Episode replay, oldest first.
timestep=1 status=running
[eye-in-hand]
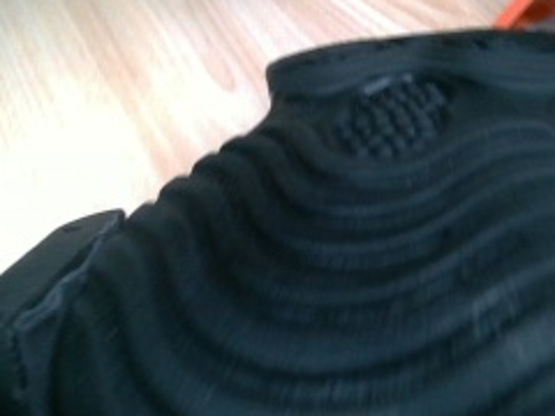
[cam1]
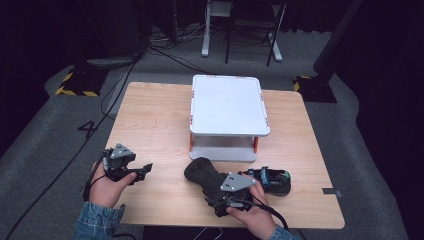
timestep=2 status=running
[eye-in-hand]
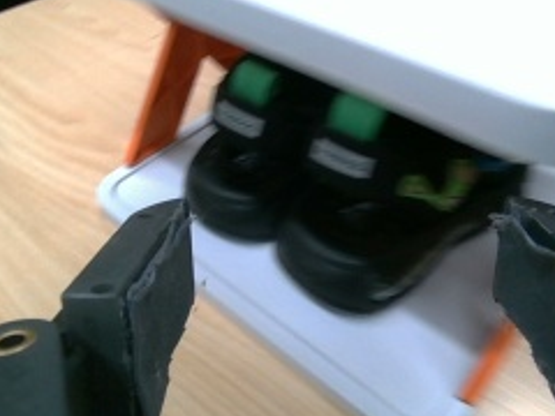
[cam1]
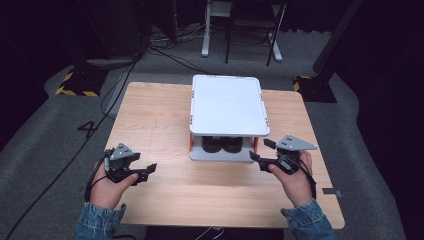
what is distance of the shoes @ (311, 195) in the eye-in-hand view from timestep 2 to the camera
I'd estimate 25.6 centimeters.
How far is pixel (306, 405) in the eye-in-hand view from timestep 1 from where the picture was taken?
Somewhere near 6.2 centimeters.
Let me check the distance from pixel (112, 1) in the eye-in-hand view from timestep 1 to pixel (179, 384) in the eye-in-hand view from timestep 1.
Roughly 22.3 centimeters in a straight line.
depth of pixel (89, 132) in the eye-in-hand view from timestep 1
I'd estimate 19.3 centimeters.
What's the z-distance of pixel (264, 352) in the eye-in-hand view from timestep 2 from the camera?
Maybe 24.4 centimeters.
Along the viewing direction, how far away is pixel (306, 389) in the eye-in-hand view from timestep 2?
About 23.1 centimeters.
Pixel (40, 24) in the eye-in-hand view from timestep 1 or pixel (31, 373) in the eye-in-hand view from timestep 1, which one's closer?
Pixel (31, 373) in the eye-in-hand view from timestep 1 is in front.
